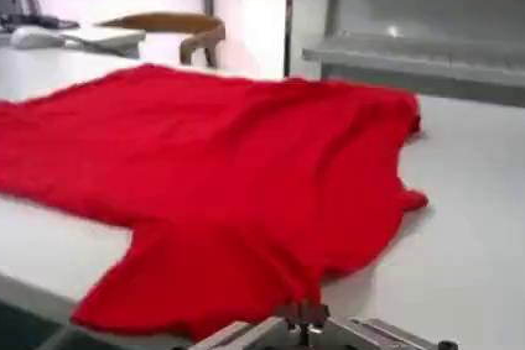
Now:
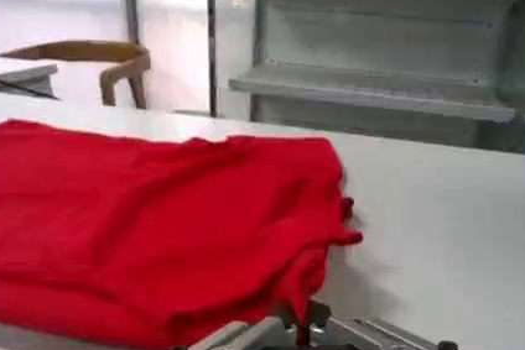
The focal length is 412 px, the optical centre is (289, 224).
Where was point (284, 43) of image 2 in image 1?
[358, 15]
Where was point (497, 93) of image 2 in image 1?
out of view
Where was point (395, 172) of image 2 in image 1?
[477, 133]
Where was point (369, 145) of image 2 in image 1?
[450, 108]
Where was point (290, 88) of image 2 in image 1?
[364, 58]
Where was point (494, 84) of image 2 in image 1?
out of view
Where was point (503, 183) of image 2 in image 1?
out of view
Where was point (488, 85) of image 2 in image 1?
out of view
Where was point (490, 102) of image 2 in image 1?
out of view
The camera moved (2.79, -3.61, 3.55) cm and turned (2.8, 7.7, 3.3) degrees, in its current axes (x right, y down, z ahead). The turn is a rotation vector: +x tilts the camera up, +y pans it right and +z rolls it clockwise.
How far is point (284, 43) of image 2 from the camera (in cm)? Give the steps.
Same point in image 1: (358, 15)
Lens distortion: small
Corrected for the turn = (358, 15) rotated by (-2.8, -7.7, -3.3) degrees = (290, 40)
Disparity in x = 290 - 284 = 6 px, too small to triangulate
Depth: about 162.6 cm
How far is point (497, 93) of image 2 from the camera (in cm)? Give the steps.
Same point in image 1: out of view, so can't triangulate
Depth: about 143.5 cm
